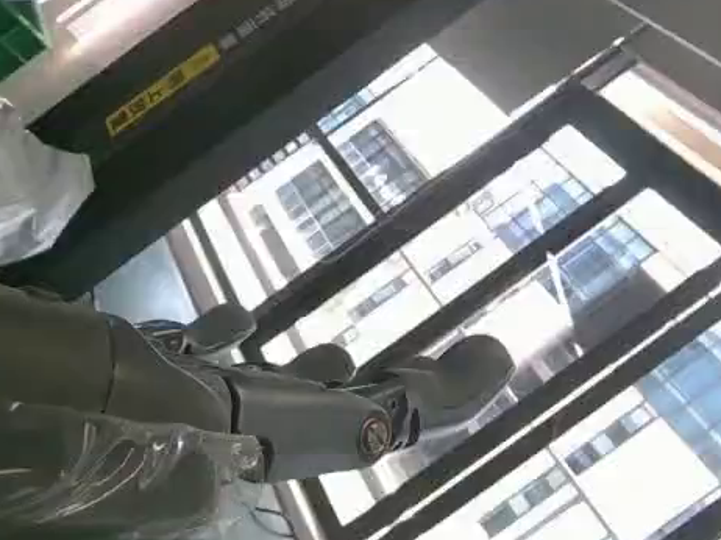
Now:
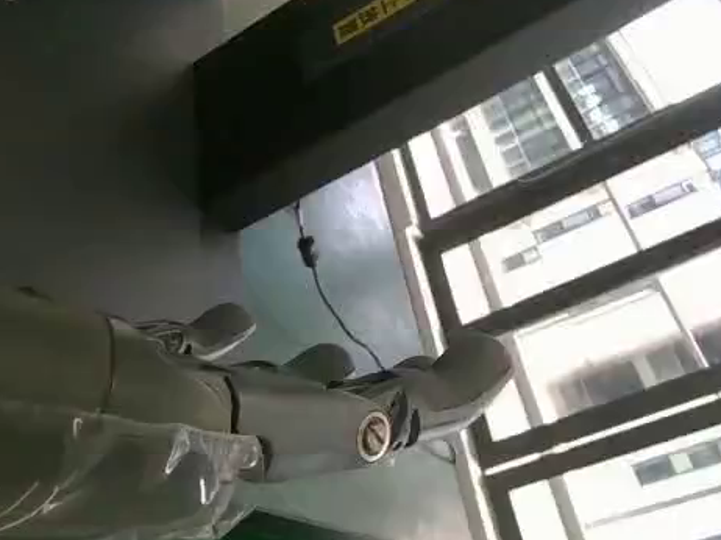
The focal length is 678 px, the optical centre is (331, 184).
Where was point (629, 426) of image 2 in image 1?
[465, 475]
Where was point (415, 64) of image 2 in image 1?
[187, 143]
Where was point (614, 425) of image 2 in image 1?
[451, 477]
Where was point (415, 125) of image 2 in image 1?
[198, 193]
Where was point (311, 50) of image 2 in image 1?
[91, 142]
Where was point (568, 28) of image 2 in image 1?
[314, 96]
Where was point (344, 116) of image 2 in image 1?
[126, 199]
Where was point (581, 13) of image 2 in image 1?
[322, 81]
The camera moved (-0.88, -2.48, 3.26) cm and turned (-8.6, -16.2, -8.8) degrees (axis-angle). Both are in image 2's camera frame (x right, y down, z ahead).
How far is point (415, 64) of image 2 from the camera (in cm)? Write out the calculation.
Same point in image 1: (187, 143)
Lens distortion: small
Without the rotation = (187, 143) rotated by (8.6, 16.2, 8.8) degrees = (395, 34)
Shift in y = 34 - 64 = -30 px
Pixels from centre = 34 - 184 = -150 px
Depth = (focal length * move down - pixels from centre * move ahead) / shift = (678 * (-2.48) - (-150) * 3.26) / (-30) = (-1681.44 - (-489)) / (-30) = -1192.44 / (-30) = 39.7 cm
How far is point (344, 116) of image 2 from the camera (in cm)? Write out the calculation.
Same point in image 1: (126, 199)
Lens distortion: small
Without the rotation = (126, 199) rotated by (8.6, 16.2, 8.8) degrees = (330, 82)
Shift in y = 82 - 116 = -34 px
Pixels from centre = 82 - 184 = -102 px
Depth = (focal length * move down - pixels from centre * move ahead) / shift = (678 * (-2.48) - (-102) * 3.26) / (-34) = (-1681.44 - (-332.52)) / (-34) = -1348.92 / (-34) = 39.7 cm
